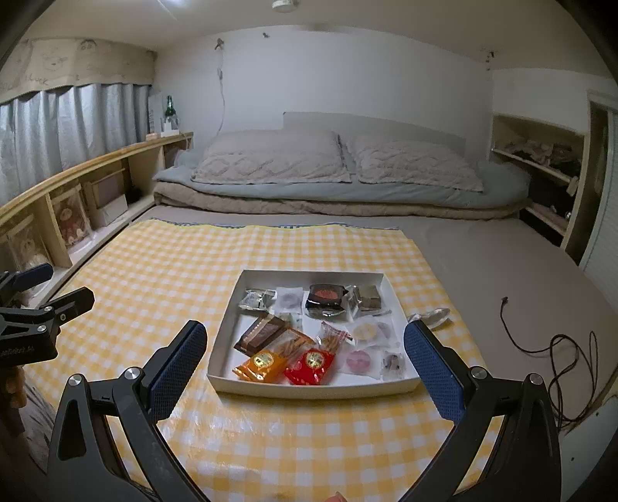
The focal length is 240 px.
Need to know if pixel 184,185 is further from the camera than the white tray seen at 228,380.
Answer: yes
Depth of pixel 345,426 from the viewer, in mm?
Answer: about 255 mm
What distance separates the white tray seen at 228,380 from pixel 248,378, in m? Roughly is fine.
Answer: about 0.04 m
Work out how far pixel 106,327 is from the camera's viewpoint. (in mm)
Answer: about 355 mm
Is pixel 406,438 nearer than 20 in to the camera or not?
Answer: yes
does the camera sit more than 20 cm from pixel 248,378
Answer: yes
